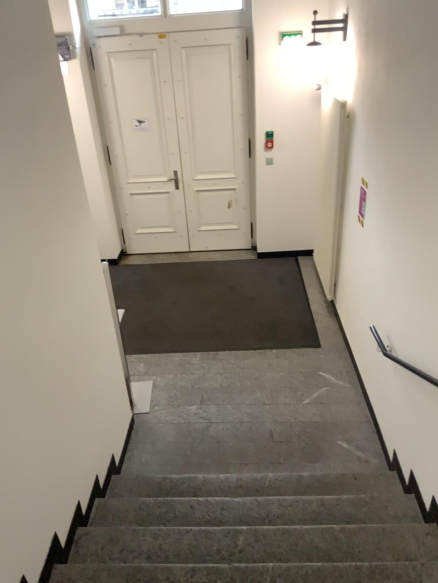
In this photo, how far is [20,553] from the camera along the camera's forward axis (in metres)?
1.98

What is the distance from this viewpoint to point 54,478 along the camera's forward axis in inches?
90.7

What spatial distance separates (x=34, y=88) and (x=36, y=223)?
2.05ft

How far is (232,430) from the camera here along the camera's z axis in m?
3.82

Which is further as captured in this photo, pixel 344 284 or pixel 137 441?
pixel 344 284

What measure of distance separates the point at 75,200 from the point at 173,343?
247 centimetres

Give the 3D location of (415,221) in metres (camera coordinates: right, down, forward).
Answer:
(1.11, -0.36, 2.74)

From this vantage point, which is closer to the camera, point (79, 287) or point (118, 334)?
point (79, 287)

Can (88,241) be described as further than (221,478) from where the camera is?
No

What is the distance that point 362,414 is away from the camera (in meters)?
3.89

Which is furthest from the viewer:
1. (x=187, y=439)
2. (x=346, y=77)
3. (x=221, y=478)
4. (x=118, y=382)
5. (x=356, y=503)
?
(x=346, y=77)

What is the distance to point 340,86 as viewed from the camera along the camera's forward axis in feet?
14.7

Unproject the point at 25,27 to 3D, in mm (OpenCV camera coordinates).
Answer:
(-861, -1153, 2164)

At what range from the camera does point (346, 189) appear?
4.66m

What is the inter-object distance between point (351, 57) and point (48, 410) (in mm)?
3751

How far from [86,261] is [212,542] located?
1.69 meters

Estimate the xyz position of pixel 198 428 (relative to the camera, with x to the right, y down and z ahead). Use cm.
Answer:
(-16, 115, 388)

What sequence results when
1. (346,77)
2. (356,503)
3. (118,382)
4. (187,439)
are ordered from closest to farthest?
(356,503) → (118,382) → (187,439) → (346,77)

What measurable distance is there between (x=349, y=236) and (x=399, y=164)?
1637 millimetres

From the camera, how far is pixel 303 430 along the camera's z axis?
3.77 metres

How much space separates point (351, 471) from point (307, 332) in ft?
5.89

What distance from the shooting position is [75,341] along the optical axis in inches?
103

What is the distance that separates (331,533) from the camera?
255 cm
